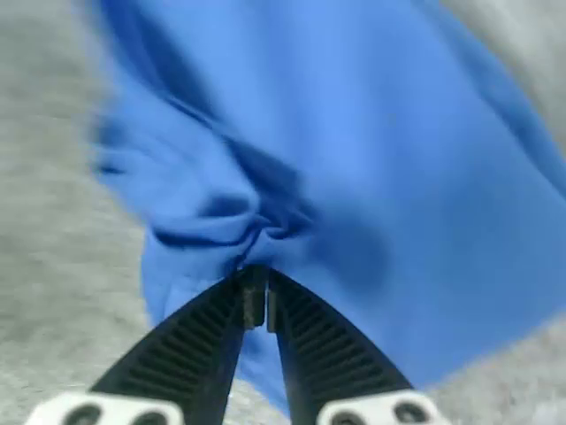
estimated depth of the blue shirt at (353, 160): 13.2 cm
the point at (547, 250) camera distance: 14.3 cm
depth reading for the point at (34, 73): 13.3 cm
shallower of the point at (135, 238) and the point at (409, 408): the point at (409, 408)
spatial distance the blue shirt at (353, 160) to the point at (409, 408): 7.8 cm
depth reading for the point at (331, 290): 15.5 cm
distance from the point at (102, 259) to the point at (547, 250): 17.3 cm
the point at (102, 259) camera range: 16.9 cm
